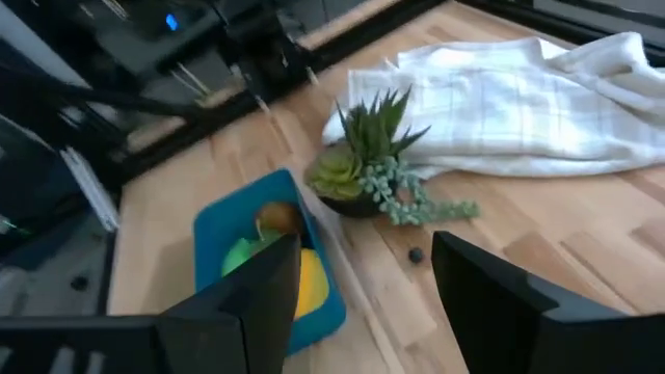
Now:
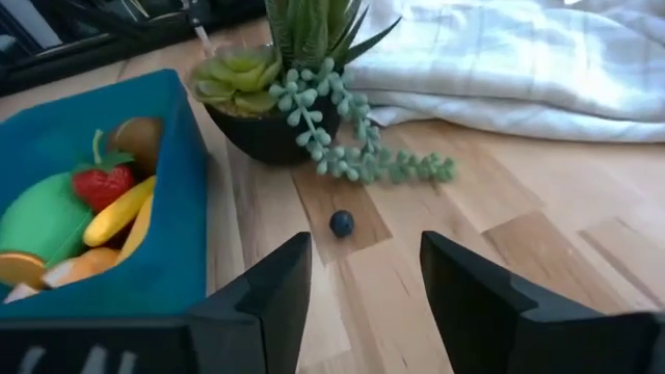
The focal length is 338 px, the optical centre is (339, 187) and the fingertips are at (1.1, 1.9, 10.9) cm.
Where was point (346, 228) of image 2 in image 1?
[419, 257]
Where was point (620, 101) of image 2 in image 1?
[582, 147]
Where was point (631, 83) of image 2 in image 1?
[590, 129]
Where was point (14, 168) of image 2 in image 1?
[210, 249]
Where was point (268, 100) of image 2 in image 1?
[358, 187]
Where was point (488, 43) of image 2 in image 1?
[489, 110]
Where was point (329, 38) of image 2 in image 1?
[389, 139]
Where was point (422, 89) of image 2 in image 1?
[449, 153]
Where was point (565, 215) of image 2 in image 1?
[551, 231]
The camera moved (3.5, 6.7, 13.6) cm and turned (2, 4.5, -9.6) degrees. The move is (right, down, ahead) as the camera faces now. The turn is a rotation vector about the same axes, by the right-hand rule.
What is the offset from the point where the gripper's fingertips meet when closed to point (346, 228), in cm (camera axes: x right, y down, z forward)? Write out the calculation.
Match in image 1: (419, 257)
Lens distortion: small
Corrected for the turn = (419, 257) rotated by (-2, -4.5, 9.6) degrees = (378, 278)
Parallax in y = 278 − 228 = 50 px
Pixels from centre = 278 − 187 = 91 px
Depth = (focal length × move down − pixels from centre × move ahead) ÷ parallax = (338 × 6.7 − 91 × 13.6) ÷ 50 = (2264.6 − 1237.6) ÷ 50 = 1027 ÷ 50 = 20.5 cm
Right of the camera = (x − centre x) × depth ÷ focal length = (346 − 339) × 20.5 ÷ 338 = 0.4 cm
Down from the camera = (y − centre y) × depth ÷ focal length = (228 − 187) × 20.5 ÷ 338 = 2.5 cm
From the fingertips = (right, down, depth) − fingertips = (0.4, 2.5, 20.5) − (1.1, 1.9, 10.9) = (-0.7, 0.6, 9.6) cm
Would closing now pinch that exact spot? no
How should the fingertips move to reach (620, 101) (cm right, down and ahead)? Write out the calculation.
Match in image 1: (582, 147)
Lens distortion: small
Corrected for the turn = (582, 147) rotated by (-2, -4.5, 9.6) degrees = (546, 197)
Parallax in y = 197 − 101 = 96 px
Pixels from centre = 197 − 187 = 10 px
Depth = (focal length × move down − pixels from centre × move ahead) ÷ parallax = (338 × 6.7 − 10 × 13.6) ÷ 96 = (2264.6 − 136) ÷ 96 = 2128.6 ÷ 96 = 22.2 cm
Right of the camera ≈ 18.7 cm
Down from the camera ≈ -5.7 cm
From the fingertips = (right, down, depth) − fingertips = (18.7, -5.7, 22.2) − (1.1, 1.9, 10.9) = (17.6, -7.6, 11.3) cm
Would closing now pinch that exact spot? no
